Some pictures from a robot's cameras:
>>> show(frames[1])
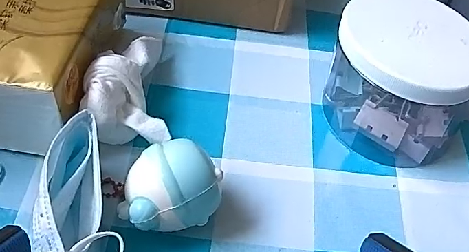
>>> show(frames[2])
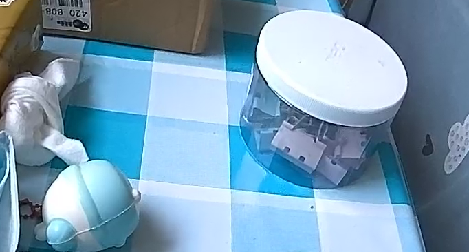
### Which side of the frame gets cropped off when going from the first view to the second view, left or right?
Left

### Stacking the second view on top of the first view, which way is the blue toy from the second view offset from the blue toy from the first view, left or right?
Left

